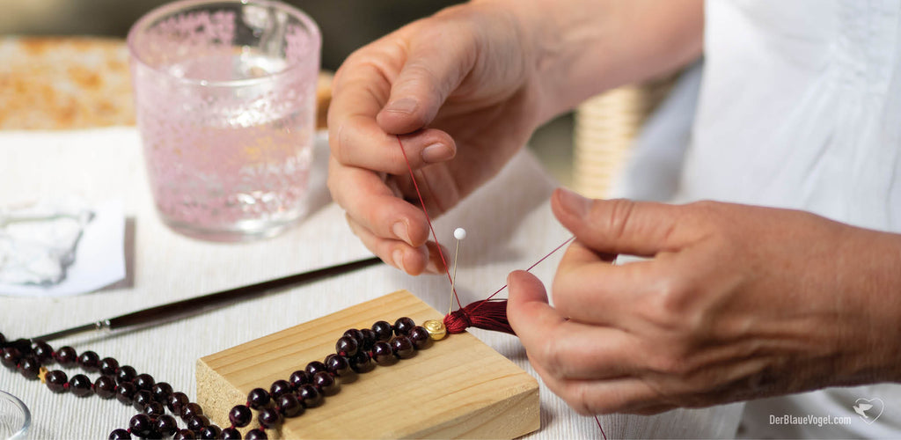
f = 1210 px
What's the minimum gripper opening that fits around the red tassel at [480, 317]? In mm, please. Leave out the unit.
12

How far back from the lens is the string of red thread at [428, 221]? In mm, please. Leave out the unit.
583

